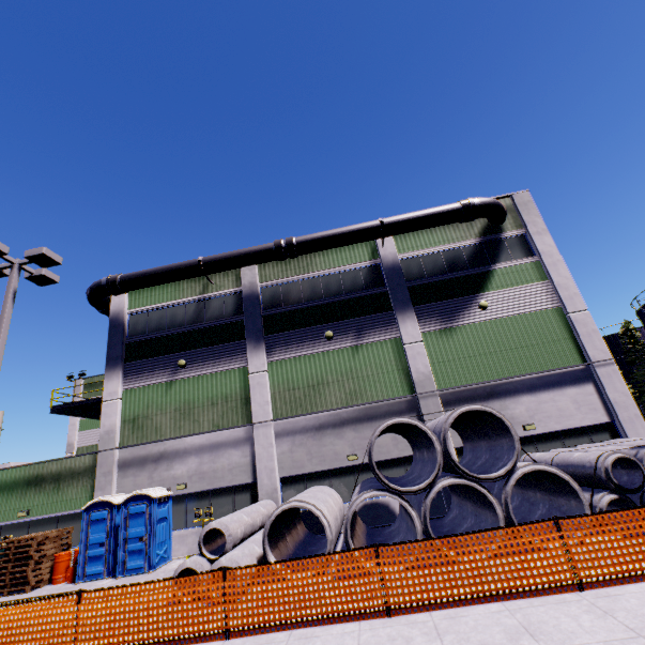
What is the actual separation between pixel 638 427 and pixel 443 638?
14.9 metres

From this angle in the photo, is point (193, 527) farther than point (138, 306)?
No

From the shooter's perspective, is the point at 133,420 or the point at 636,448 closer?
the point at 636,448

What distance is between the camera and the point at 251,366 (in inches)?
696

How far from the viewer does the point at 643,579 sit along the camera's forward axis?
5.94m

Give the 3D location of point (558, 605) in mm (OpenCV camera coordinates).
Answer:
(3822, 4579, 5609)

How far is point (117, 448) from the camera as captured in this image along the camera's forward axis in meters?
16.9

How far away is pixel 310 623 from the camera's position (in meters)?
6.46

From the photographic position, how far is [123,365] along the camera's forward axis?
18780 millimetres

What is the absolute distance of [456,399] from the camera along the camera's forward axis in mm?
16112

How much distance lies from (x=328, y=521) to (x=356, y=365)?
8.30m

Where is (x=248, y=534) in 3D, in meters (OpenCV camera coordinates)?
(-2.43, 6.98, 11.31)

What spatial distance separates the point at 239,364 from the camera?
1804cm

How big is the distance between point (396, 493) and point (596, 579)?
436 cm

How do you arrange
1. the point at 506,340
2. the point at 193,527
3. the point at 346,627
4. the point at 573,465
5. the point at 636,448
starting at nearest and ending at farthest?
1. the point at 346,627
2. the point at 636,448
3. the point at 573,465
4. the point at 193,527
5. the point at 506,340

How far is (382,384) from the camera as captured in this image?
16.8 metres

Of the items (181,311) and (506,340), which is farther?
(181,311)

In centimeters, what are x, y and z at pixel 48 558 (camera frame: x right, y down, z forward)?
(-1156, 998, 1442)

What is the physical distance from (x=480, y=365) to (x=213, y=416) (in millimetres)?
13378

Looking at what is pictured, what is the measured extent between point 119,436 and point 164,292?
8.18 m

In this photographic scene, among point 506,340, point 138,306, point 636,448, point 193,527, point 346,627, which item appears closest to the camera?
point 346,627

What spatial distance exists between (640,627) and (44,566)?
19.4 m

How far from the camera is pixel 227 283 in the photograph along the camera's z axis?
19894 millimetres
